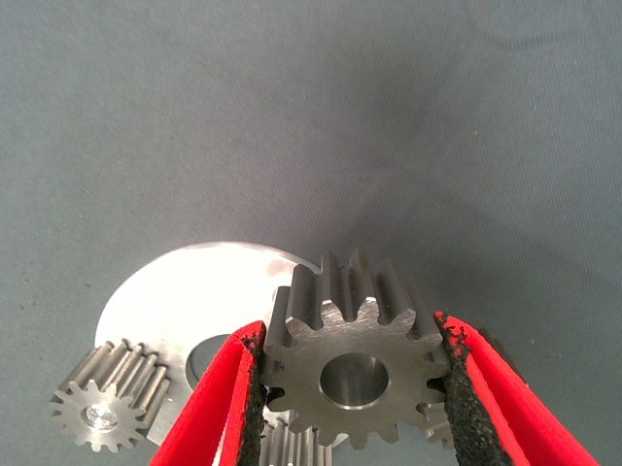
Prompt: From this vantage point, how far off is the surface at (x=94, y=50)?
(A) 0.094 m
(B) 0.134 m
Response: B

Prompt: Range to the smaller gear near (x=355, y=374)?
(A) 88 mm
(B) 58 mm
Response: A

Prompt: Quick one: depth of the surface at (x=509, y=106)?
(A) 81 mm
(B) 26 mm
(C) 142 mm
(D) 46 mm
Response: C

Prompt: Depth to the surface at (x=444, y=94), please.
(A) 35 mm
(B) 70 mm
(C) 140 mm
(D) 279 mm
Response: C

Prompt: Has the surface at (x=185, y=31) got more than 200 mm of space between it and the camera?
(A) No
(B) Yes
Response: A

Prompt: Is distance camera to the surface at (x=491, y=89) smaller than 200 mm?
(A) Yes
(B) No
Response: A

